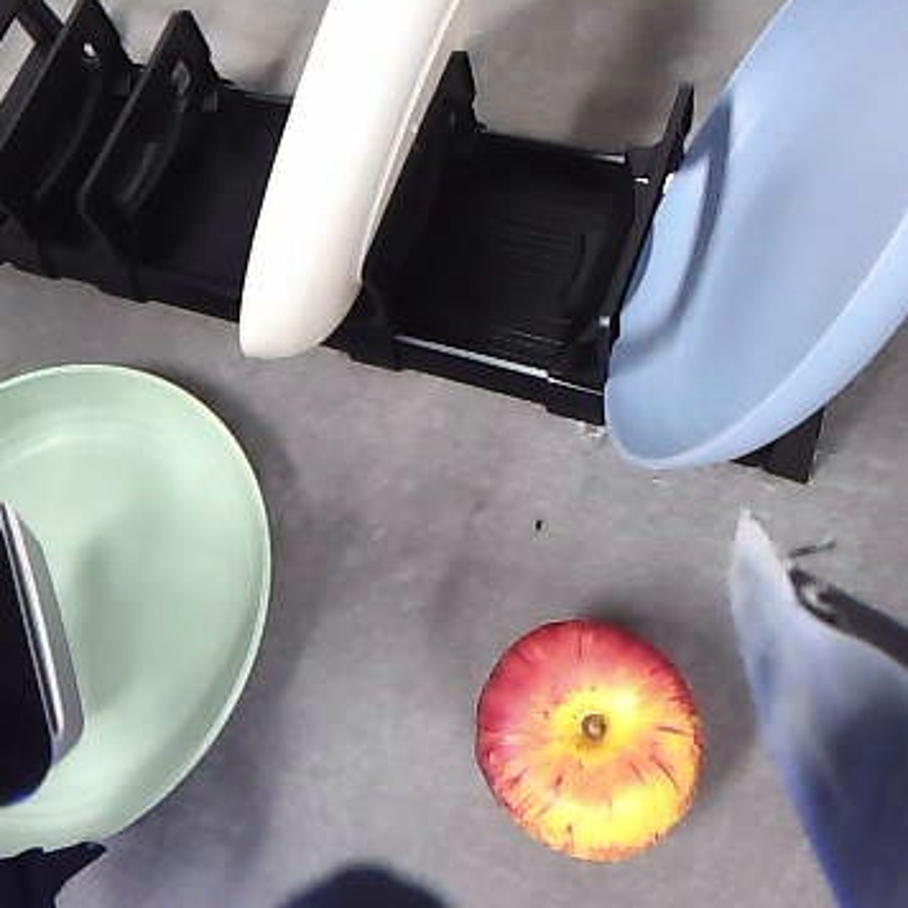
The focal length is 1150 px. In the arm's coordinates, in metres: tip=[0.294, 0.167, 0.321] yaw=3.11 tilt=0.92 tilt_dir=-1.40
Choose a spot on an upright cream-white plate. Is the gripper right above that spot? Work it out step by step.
Upright cream-white plate: pixel (363, 75)
Spot straight below the gripper: (546, 846)
Gap right in the picture ≈ -0.024 m
Gap up in the picture ≈ 0.182 m
Picture right, in the arm's axes = (cos(yaw), sin(yaw)) = (cos(3.11), sin(3.11)) = (-1.000, 0.032)
Picture up, in the arm's axes = (-sin(yaw), cos(yaw)) = (-0.032, -1.000)
Move = gap right · picture right + gap up · picture up = -0.024 · (-1.000, 0.032) + 0.182 · (-0.032, -1.000) = (0.018, -0.183) m
New position = tip + move = (0.294, 0.167) + (0.018, -0.183) = (0.312, -0.016) m
Length of the move = √(0.018² + (-0.183)²) = 0.184 m
Lined up (within 0.02 m)? 0.184 ≥ 0.02, so no
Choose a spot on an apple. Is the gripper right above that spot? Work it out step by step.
Apple: pixel (590, 735)
Spot straight below the gripper: (546, 846)
Gap right in the picture ≈ 0.016 m
Gap up in the picture ≈ 0.029 m
Picture right, in the arm's axes = (cos(yaw), sin(yaw)) = (cos(3.11), sin(3.11)) = (-1.000, 0.032)
Picture up, in the arm's axes = (-sin(yaw), cos(yaw)) = (-0.032, -1.000)
Move = gap right · picture right + gap up · picture up = 0.016 · (-1.000, 0.032) + 0.029 · (-0.032, -1.000) = (-0.017, -0.028) m
New position = tip + move = (0.294, 0.167) + (-0.017, -0.028) = (0.277, 0.139) m
Length of the move = √((-0.017)² + (-0.028)²) = 0.033 m
Lined up (within 0.02 m)? 0.033 ≥ 0.02, so no
